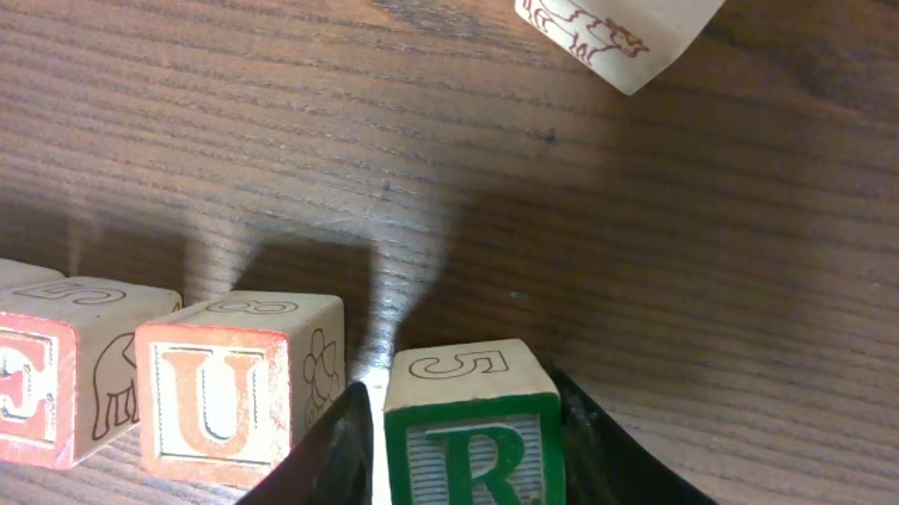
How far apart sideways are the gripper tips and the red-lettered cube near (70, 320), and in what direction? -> 7.1 cm to the left
